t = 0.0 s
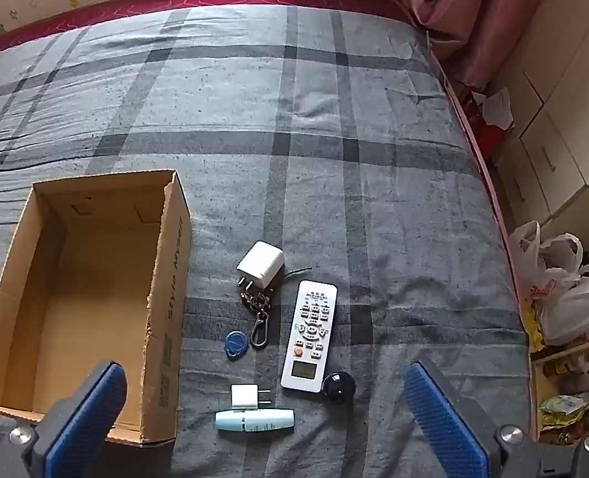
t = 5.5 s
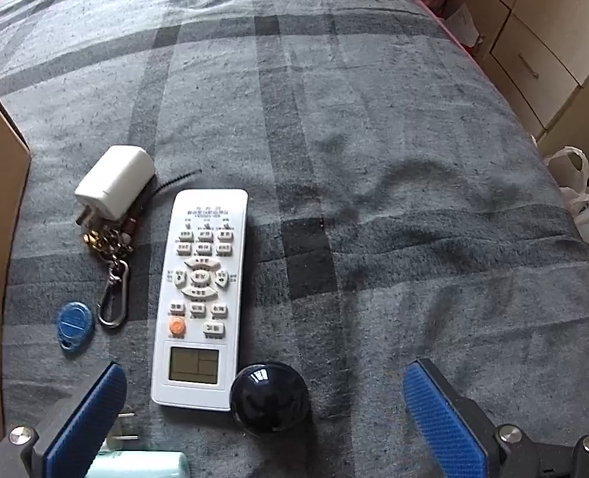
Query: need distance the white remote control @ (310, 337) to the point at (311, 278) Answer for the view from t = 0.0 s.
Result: 8.1 centimetres.
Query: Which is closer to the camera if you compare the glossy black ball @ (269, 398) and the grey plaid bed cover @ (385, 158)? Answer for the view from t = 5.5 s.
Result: The glossy black ball.
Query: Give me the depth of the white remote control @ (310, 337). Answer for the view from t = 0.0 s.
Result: 38.9 centimetres.
